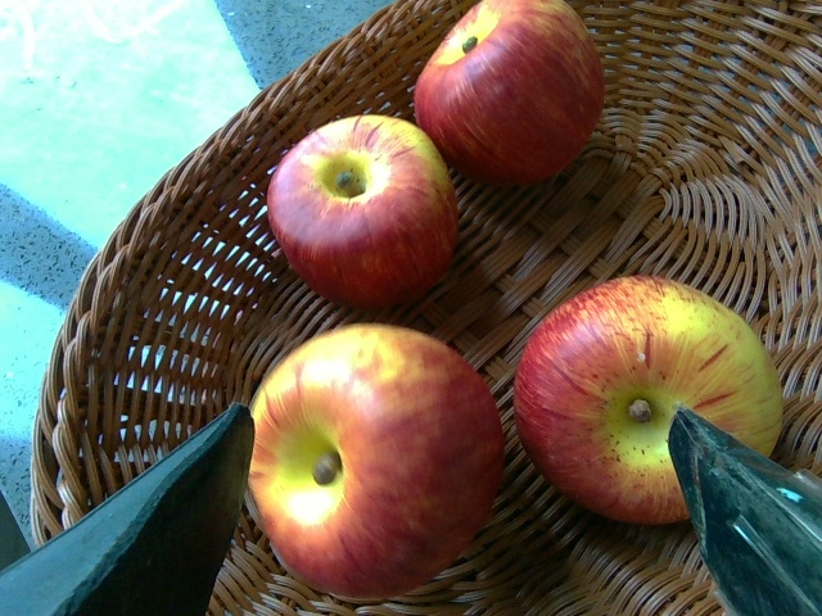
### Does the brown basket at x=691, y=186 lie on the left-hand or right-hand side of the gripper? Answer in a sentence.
To center on the brown basket at x=691, y=186, the arm must translate right.

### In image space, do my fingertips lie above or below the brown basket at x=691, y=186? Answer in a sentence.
The fingertips appear below the brown basket at x=691, y=186 in the frame.

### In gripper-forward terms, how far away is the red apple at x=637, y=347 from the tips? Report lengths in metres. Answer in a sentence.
The red apple at x=637, y=347 lies ahead of the gripper tips, along the gripper axis, by 0.036 metres.

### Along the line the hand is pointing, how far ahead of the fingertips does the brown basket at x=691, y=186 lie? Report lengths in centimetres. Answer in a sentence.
Ignoring sideways offset, the brown basket at x=691, y=186 is ahead of the fingertips along the gripper's pointing direction by 15.5 centimetres.

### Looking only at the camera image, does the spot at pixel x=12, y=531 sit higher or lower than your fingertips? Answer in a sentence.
The spot at pixel x=12, y=531 is lower in the camera image.

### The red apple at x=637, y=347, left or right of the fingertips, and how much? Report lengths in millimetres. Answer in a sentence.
Relative to the jaws, the side-to-side position of the red apple at x=637, y=347 is 52 millimetres right.

